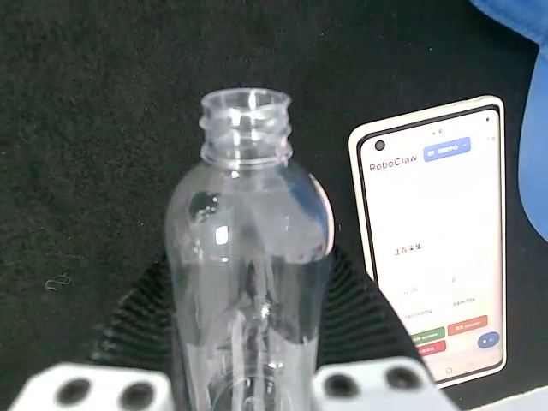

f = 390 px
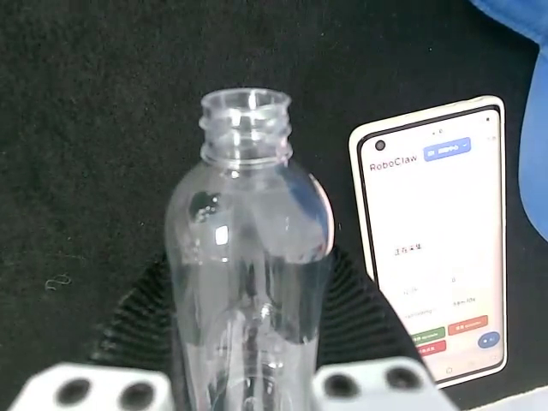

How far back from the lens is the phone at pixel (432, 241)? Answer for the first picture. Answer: Maybe 20.4 centimetres.
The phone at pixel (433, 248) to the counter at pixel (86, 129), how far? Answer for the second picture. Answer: My estimate is 18.1 centimetres.
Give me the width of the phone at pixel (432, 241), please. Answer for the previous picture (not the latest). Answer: Around 7.8 centimetres, I'd say.
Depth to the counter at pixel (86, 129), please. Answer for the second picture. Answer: About 17.4 centimetres.
